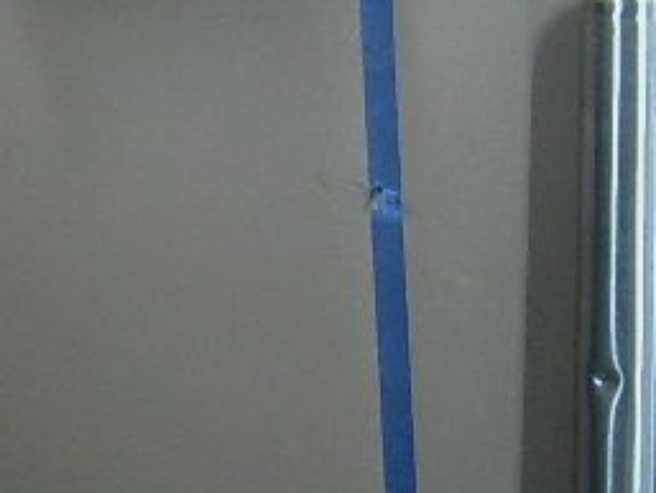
What distance is the surface at (384, 328) from the camera at, in centimeters? Roughly is fine.
37

Give me the range from the camera to the surface at (542, 374). Measure in centimeters. Roughly is fine.
38

Find the distance between the surface at (542, 374) and the surface at (534, 49). Measure in centimeters. Roughly is fine.
10

Depth reading at the surface at (248, 364), in centimeters? Roughly is fine.
37

Depth estimate for the surface at (409, 392), please. Measure in centimeters. Roughly is fine.
38

I'd like to know the distance between the surface at (409, 392) and the surface at (190, 24). Measure in centimeters. Roughly is fine.
13

How far does the surface at (407, 353) lie from the point of view of this shot, in centimeters? Roughly is fine.
37

The surface at (534, 49): less than 20 cm from camera?
Nope

